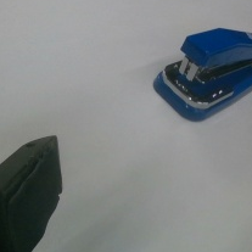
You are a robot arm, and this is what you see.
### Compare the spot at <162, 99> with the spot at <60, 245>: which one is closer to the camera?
The spot at <60, 245>.

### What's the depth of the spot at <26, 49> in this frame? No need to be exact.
240 millimeters.

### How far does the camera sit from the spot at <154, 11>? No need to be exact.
325 millimeters.

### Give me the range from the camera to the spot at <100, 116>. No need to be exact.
205 millimeters.

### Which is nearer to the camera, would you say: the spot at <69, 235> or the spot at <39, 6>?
The spot at <69, 235>.

